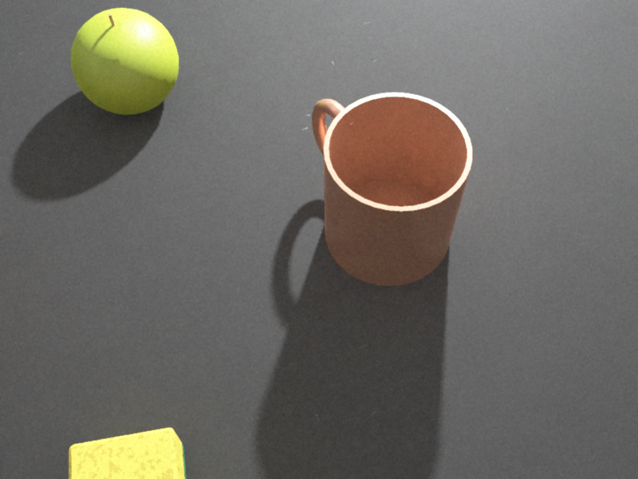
**Question:** Checking: how far is the spot at pixel (367, 260) from my camera right now, in millimeters?
**Answer:** 480mm.

**Question:** Checking: how far is the mug @ (391, 171) from my camera right now, in millimeters?
**Answer:** 536mm.

**Question:** Checking: how far is the spot at pixel (222, 453) from my camera right now, in millimeters?
**Answer:** 447mm.

**Question:** Checking: how far is the spot at pixel (41, 193) from my camera right now, in millimeters?
**Answer:** 548mm.

**Question:** Checking: how far is the spot at pixel (364, 89) from my camera right now, in millimeters?
**Answer:** 596mm.

**Question:** Checking: how far is the spot at pixel (72, 449) from my camera right now, in millimeters?
**Answer:** 414mm.

**Question:** Of the spot at pixel (484, 302) and the spot at pixel (177, 467), which has the smaller depth?
**Answer:** The spot at pixel (177, 467).

